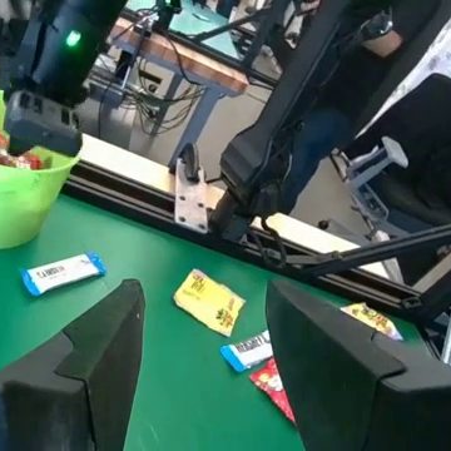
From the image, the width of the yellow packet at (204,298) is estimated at 7.6 cm.
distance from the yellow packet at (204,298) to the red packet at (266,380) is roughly 11.5 cm
